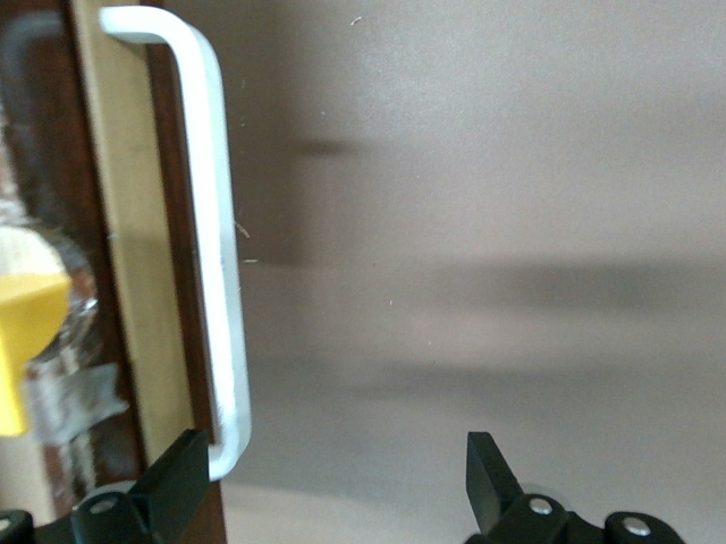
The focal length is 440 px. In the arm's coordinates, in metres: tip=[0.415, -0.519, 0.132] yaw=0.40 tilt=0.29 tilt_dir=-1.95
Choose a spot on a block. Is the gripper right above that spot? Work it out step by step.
Block: pixel (22, 339)
Where the gripper would land: (393, 309)
Gap right in the image ≈ -0.081 m
Gap up in the image ≈ 0.055 m, ignoring height (the point only appears below the landing spot because of the viewpoint)
Image right, in the arm's axes = (cos(yaw), sin(yaw)) = (cos(0.40), sin(0.40)) = (0.921, 0.389)
Image up, in the arm's axes = (-sin(yaw), cos(yaw)) = (-0.389, 0.921)
Move = gap right × image right + gap up × image up = -0.081 × (0.921, 0.389) + 0.055 × (-0.389, 0.921) = (-0.096, 0.019) m
Goal = tip + move = (0.415, -0.519) + (-0.096, 0.019) = (0.319, -0.500) m
Distance to move = √((-0.096)² + 0.019²) = 0.098 m
Lined up (within 0.02 m)? 0.098 ≥ 0.02, so no
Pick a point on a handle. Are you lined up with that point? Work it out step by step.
Handle: pixel (216, 228)
Where the gripper would land: (393, 309)
Gap right in the image ≈ -0.039 m
Gap up in the image ≈ 0.080 m
Image right, in the arm's axes = (cos(yaw), sin(yaw)) = (cos(0.40), sin(0.40)) = (0.921, 0.389)
Image up, in the arm's axes = (-sin(yaw), cos(yaw)) = (-0.389, 0.921)
Move = gap right × image right + gap up × image up = -0.039 × (0.921, 0.389) + 0.080 × (-0.389, 0.921) = (-0.067, 0.059) m
Goal = tip + move = (0.415, -0.519) + (-0.067, 0.059) = (0.348, -0.460) m
Distance to move = √((-0.067)² + 0.059²) = 0.089 m
Lined up (within 0.02 m)? 0.089 ≥ 0.02, so no
